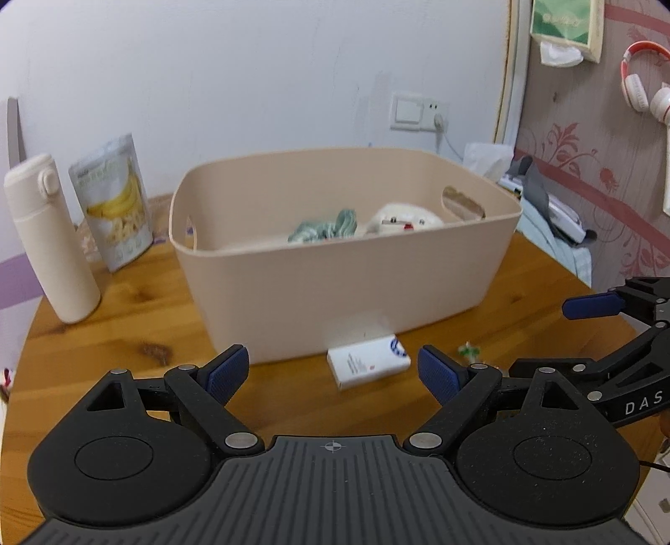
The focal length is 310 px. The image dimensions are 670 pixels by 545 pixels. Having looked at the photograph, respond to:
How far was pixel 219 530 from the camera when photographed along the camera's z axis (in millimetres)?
35

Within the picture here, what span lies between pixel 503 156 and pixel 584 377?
38.4 centimetres

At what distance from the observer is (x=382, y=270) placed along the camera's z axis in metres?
0.201

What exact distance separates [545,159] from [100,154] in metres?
0.977

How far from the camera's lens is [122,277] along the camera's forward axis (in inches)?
12.87

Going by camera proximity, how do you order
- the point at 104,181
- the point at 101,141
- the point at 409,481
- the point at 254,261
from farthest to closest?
1. the point at 101,141
2. the point at 104,181
3. the point at 254,261
4. the point at 409,481

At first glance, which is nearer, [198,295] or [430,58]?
[198,295]

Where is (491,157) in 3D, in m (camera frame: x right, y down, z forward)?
(0.224, -0.166, 0.381)

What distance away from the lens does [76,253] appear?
24.3 centimetres

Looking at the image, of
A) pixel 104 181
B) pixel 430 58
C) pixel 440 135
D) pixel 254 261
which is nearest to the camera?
pixel 254 261

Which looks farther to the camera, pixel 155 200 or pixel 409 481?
pixel 155 200

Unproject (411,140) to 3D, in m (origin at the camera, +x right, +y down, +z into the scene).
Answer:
(0.191, -0.328, 0.697)

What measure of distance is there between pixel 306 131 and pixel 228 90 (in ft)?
0.595

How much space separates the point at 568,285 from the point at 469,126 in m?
0.578

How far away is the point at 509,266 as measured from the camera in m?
0.377

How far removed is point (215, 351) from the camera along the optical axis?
25.2 cm

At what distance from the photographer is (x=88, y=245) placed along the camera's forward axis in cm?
38.3

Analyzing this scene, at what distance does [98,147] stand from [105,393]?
56.8 cm

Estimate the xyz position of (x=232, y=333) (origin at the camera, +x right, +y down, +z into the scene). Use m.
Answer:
(-0.070, 0.041, 0.205)

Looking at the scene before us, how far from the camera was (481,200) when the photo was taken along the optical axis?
302 mm

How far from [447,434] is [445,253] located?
16.7 centimetres

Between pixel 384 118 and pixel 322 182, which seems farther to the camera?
pixel 384 118

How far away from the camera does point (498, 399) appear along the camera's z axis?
0.084 meters
